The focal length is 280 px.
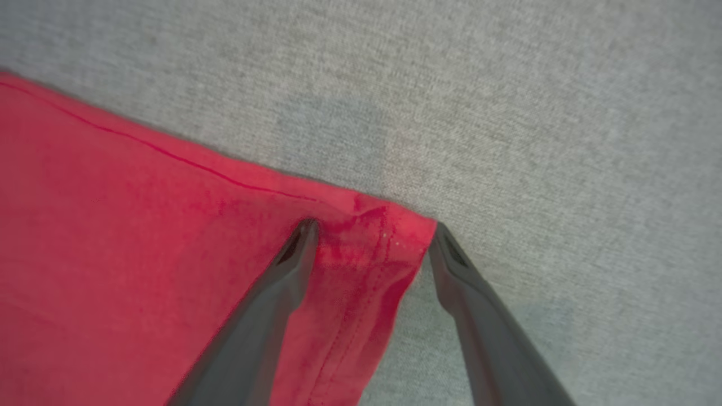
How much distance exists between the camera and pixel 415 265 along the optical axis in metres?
0.093

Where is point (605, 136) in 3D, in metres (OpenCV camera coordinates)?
(0.084, -0.023, 0.092)

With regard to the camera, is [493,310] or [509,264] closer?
[493,310]

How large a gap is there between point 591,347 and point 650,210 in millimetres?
59

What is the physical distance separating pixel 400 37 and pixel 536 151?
0.190 ft

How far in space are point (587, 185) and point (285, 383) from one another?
133mm

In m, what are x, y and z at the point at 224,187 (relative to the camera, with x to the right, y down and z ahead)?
(-0.044, -0.005, 0.090)

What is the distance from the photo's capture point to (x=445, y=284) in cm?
8.2

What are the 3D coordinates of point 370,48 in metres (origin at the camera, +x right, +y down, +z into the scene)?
(0.003, -0.047, 0.085)

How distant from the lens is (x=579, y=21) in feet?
0.279

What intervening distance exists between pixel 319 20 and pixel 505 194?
8.2 cm

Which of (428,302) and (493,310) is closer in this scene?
(493,310)

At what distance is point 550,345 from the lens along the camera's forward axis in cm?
10.7

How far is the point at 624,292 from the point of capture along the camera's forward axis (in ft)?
0.340

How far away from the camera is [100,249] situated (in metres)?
0.093

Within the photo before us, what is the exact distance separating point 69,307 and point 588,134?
0.196 m

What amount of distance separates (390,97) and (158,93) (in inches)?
2.88

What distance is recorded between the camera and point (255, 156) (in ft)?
0.295

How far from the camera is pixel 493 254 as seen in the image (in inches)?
3.89

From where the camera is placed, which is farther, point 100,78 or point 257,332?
point 100,78

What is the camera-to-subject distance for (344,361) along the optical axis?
10.4cm
